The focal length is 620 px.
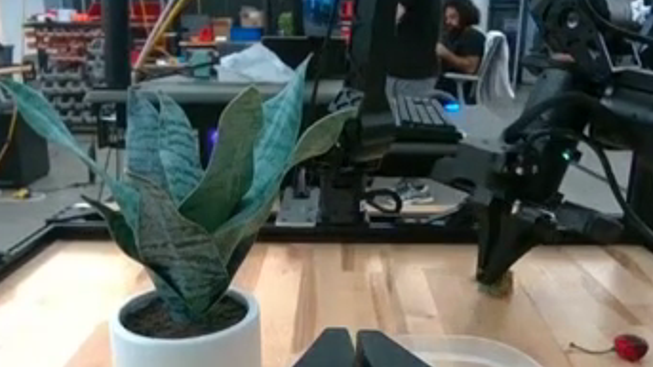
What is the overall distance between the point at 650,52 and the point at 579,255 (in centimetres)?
24.1

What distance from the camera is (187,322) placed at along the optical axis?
389mm

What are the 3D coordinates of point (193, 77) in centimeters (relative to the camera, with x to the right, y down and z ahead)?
(-27.3, -21.4, 127.2)

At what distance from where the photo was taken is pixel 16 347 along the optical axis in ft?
1.592

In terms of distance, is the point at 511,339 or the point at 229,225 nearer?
the point at 229,225

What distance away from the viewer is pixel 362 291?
0.592 meters

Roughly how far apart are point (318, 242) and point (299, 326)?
0.219 m

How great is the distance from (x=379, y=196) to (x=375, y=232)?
0.349 feet

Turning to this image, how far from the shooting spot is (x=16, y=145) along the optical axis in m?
3.540

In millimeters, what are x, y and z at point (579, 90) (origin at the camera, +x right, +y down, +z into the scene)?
(213, -77, 541)

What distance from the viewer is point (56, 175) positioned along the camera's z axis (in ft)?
12.631

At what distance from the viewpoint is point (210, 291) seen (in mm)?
378

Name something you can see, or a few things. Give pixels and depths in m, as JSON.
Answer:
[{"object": "tabletop", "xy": [425, 295], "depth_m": 0.587}]

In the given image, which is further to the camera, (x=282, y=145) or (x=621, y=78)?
(x=621, y=78)

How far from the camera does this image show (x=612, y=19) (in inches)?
21.09

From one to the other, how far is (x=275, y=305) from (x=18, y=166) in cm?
350.7

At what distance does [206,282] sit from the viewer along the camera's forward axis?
371 mm

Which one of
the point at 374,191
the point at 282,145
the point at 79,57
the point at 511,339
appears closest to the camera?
the point at 282,145
